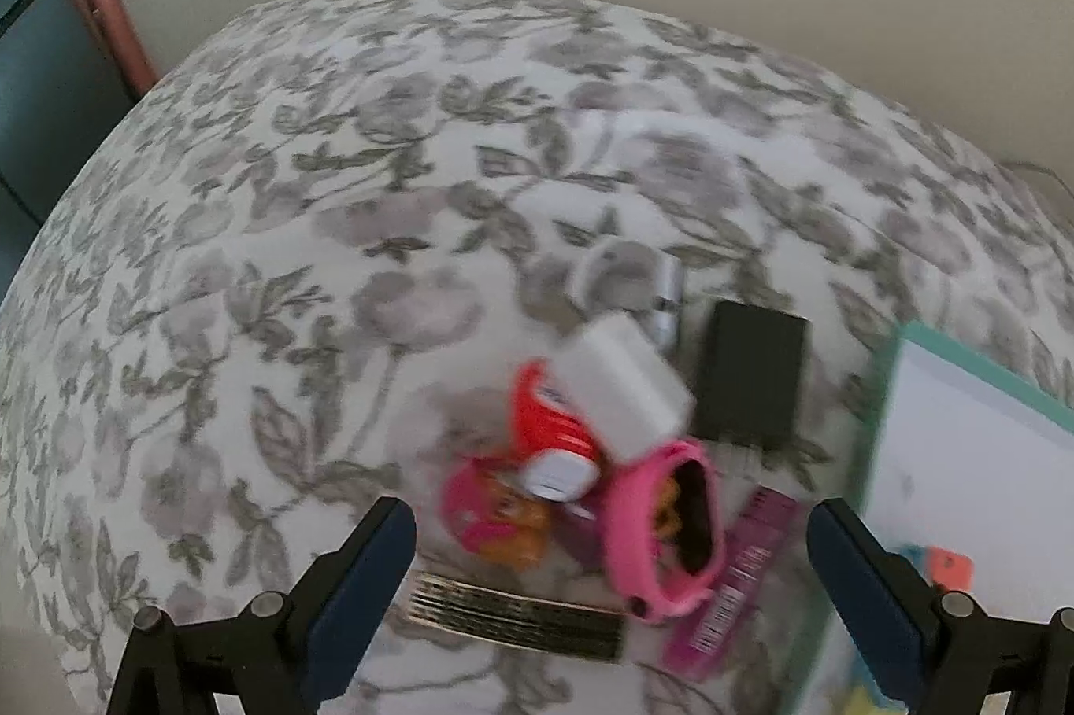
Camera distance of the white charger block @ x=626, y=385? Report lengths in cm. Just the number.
14.8
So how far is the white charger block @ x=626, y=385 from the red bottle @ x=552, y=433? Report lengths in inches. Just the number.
1.1
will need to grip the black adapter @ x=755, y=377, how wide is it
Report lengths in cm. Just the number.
4.3
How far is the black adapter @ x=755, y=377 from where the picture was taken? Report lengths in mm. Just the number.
179
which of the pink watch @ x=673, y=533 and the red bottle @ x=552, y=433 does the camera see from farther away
pink watch
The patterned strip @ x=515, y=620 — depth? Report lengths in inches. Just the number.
6.2
